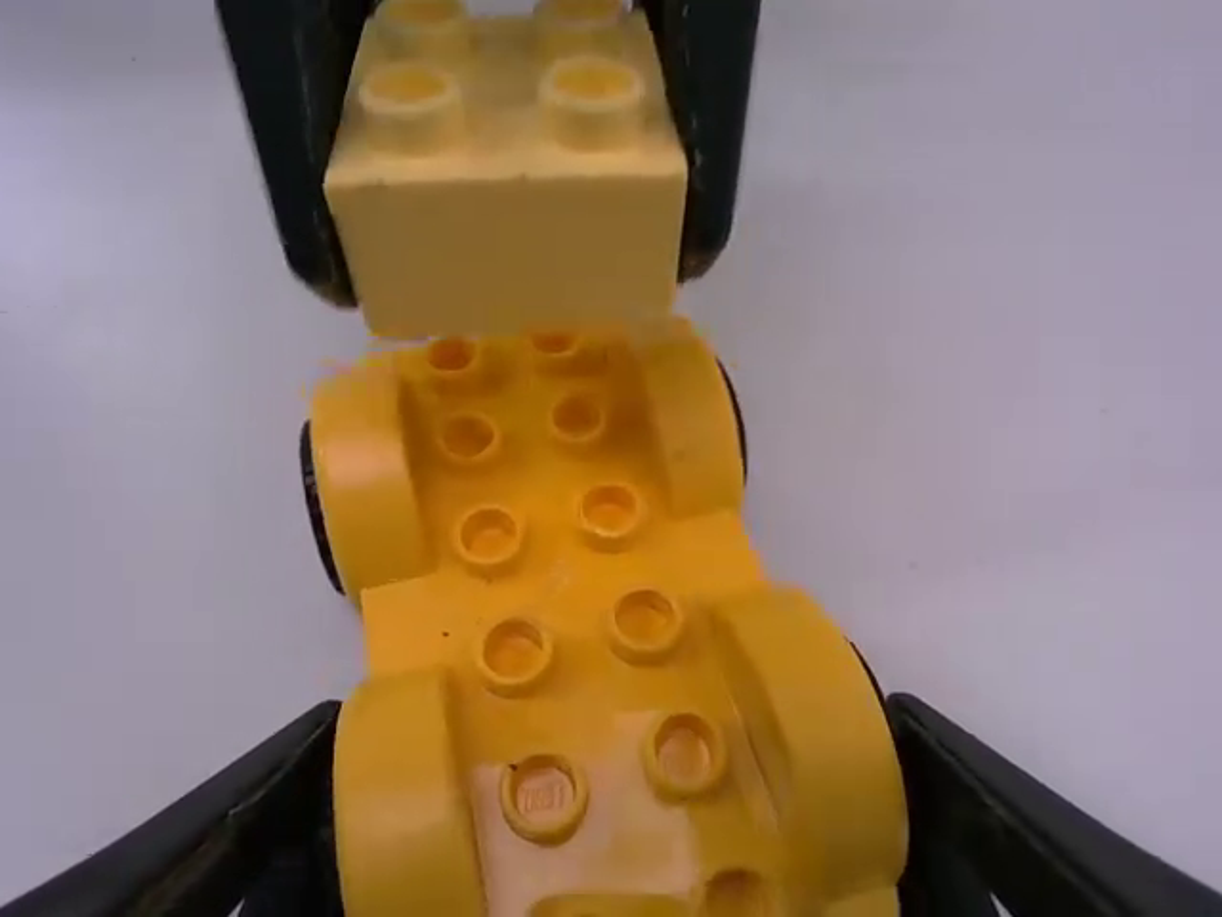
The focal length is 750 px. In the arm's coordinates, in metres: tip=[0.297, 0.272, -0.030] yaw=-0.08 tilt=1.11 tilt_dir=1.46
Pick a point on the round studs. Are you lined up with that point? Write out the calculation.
Round studs: pixel (518, 656)
Spot straight below the gripper: (618, 742)
Gap right in the picture ≈ -0.011 m
Gap up in the picture ≈ 0.005 m
Picture right, in the arm's axes = (cos(yaw), sin(yaw)) = (cos(-0.08), sin(-0.08)) = (0.997, -0.080)
Picture up, in the arm's axes = (-sin(yaw), cos(yaw)) = (0.080, 0.997)
Move = gap right · picture right + gap up · picture up = -0.011 · (0.997, -0.080) + 0.005 · (0.080, 0.997) = (-0.011, 0.006) m
Goal = tip + move = (0.297, 0.272) + (-0.011, 0.006) = (0.286, 0.278) m
Length of the move = √((-0.011)² + 0.006²) = 0.013 m
Lined up (within 0.02 m)? 0.013 < 0.02, so yes
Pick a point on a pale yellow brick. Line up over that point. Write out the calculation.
Pale yellow brick: pixel (526, 251)
Spot straight below the gripper: (618, 742)
Gap right in the picture ≈ -0.010 m
Gap up in the picture ≈ 0.030 m
Picture right, in the arm's axes = (cos(yaw), sin(yaw)) = (cos(-0.08), sin(-0.08)) = (0.997, -0.080)
Picture up, in the arm's axes = (-sin(yaw), cos(yaw)) = (0.080, 0.997)
Move = gap right · picture right + gap up · picture up = -0.010 · (0.997, -0.080) + 0.030 · (0.080, 0.997) = (-0.008, 0.031) m
Goal = tip + move = (0.297, 0.272) + (-0.008, 0.031) = (0.289, 0.303) m
Length of the move = √((-0.008)² + 0.031²) = 0.032 m
Lined up before the move (within 0.02 m)? 0.032 ≥ 0.02, so no
